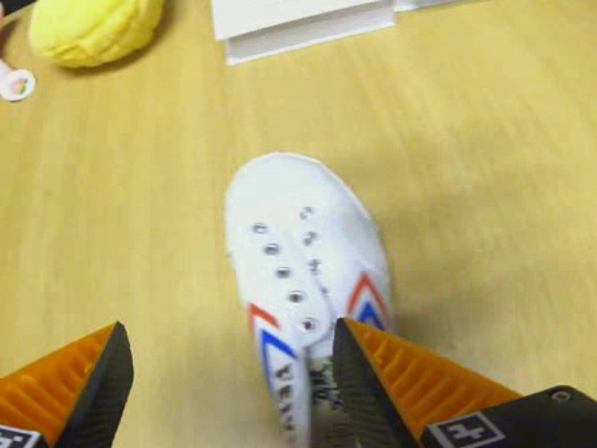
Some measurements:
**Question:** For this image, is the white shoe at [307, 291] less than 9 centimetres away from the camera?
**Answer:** No

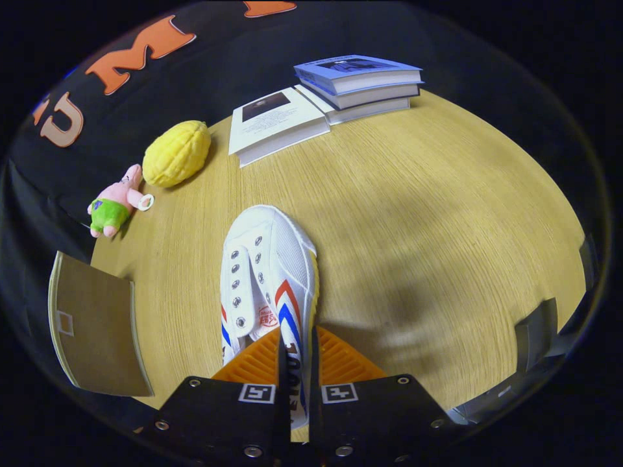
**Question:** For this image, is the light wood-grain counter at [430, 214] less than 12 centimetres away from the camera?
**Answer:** No

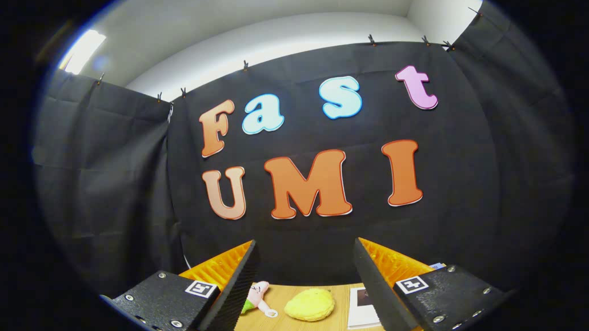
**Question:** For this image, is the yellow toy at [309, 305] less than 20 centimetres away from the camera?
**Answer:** No

